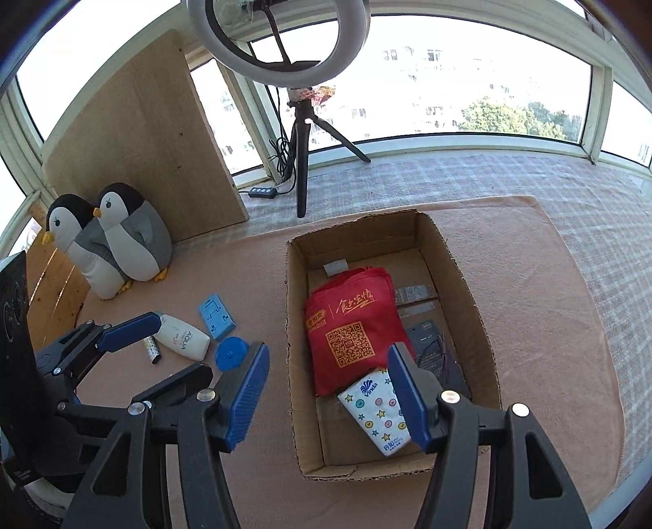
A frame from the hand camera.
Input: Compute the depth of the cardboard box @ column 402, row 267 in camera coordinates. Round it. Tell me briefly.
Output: About 0.31 metres from the camera.
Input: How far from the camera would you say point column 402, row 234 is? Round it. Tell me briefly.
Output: Estimated at 0.30 metres.
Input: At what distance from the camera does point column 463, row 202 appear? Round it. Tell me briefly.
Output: It's 0.35 metres away.
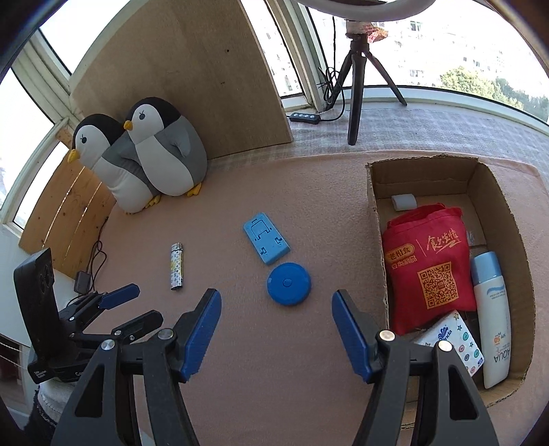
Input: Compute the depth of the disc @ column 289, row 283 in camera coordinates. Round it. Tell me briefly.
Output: About 0.23 metres from the camera.
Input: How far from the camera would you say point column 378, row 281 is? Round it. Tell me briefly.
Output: Estimated at 0.21 metres.
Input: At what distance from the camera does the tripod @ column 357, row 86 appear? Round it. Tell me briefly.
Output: It's 0.25 metres away.
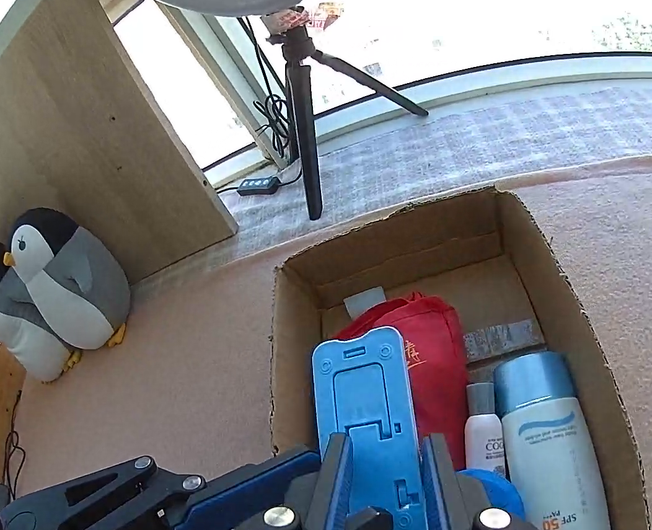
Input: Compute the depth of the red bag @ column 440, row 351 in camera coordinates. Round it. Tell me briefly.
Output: About 0.19 metres from the camera.
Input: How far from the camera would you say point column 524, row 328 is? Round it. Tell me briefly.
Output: Estimated at 0.22 metres.
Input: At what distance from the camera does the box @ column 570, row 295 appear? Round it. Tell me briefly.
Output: It's 0.16 metres away.
